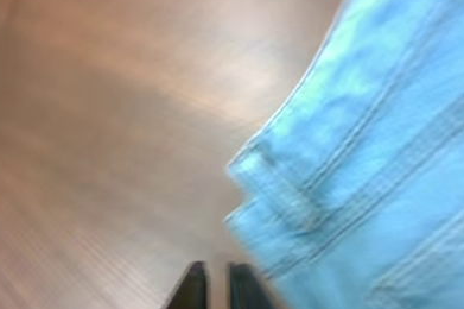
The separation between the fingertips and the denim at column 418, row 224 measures 11.9 centimetres.
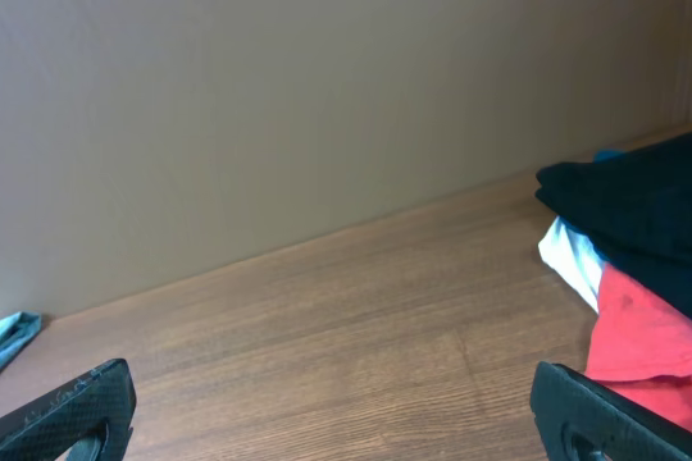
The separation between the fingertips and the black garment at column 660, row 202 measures 43.1 centimetres.
